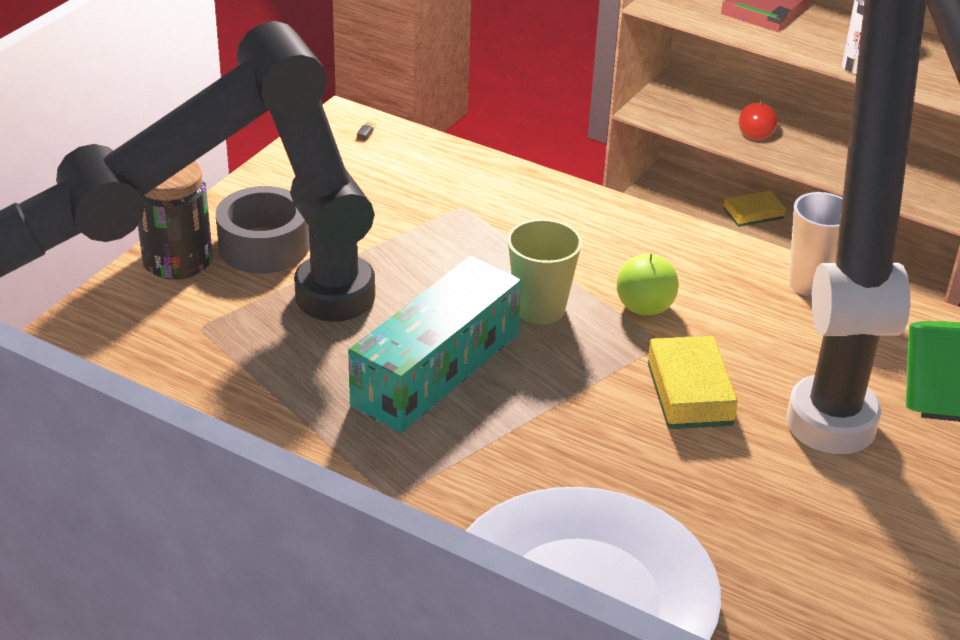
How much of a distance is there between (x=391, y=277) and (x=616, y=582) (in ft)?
1.62

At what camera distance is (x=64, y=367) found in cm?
106.4

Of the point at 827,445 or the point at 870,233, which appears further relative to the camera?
the point at 827,445

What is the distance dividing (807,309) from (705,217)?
4.539 ft

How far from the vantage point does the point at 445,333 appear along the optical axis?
4.970 ft

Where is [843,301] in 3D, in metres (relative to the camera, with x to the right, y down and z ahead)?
(0.331, -0.017, 1.403)

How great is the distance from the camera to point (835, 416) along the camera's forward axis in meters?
1.50

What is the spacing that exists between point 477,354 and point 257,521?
0.57m

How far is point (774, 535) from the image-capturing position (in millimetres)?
1417

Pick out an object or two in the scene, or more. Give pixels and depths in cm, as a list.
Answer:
- jar (177,226): 164.4 cm
- cup (540,276): 159.9 cm

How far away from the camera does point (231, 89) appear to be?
1449mm

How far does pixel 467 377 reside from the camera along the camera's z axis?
157.6 cm

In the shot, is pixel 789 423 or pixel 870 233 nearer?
pixel 870 233

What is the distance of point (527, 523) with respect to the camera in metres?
1.40

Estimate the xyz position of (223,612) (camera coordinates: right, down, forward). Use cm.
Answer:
(-18.6, 21.2, 111.9)

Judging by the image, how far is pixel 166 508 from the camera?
1.08 meters

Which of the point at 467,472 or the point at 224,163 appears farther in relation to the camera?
the point at 224,163

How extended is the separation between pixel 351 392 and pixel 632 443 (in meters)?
0.28
